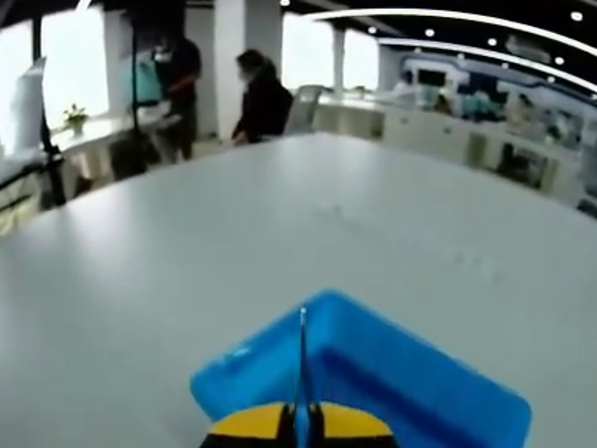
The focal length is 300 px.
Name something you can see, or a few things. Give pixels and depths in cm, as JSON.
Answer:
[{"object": "container", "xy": [410, 391], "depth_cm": 17.7}]

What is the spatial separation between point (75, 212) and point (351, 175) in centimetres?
58.2

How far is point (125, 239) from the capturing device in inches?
15.30

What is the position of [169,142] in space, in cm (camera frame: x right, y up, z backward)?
(-98.0, 64.3, -212.8)

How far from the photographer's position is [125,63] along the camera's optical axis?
4.591 feet

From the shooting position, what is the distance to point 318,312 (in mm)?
210

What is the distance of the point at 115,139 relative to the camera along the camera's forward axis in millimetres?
1641

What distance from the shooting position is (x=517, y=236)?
41.7 centimetres

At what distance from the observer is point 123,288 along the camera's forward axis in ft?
0.964

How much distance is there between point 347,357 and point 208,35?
4.701m

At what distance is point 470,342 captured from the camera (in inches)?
9.10

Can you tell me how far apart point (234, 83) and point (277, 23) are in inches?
40.57

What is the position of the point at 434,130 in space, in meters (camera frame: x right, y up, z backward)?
(1.096, 0.778, -2.219)

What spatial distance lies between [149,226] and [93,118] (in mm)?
3963

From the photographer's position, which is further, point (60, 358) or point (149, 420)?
point (60, 358)

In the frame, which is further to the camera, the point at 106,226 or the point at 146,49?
the point at 146,49

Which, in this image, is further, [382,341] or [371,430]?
[382,341]

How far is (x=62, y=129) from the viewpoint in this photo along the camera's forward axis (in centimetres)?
219.4
